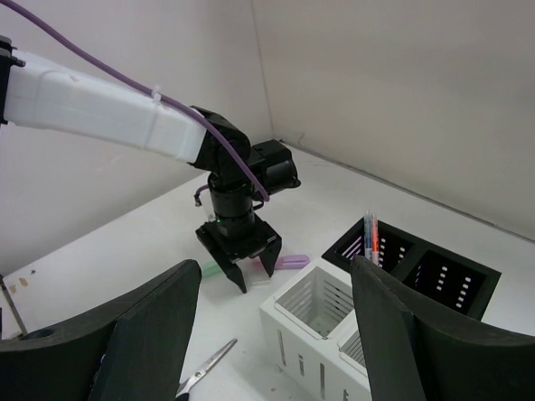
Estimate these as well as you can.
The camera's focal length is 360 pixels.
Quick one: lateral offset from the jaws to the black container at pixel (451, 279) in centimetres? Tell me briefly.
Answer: Around 21.6 centimetres to the right.
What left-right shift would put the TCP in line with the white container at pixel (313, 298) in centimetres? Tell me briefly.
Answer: Maybe 4.0 centimetres to the right.
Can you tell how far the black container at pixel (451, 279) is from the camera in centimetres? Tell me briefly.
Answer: Somewhere near 45.6 centimetres.
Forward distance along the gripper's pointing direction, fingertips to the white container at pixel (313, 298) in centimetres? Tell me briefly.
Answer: Estimated 14.3 centimetres.
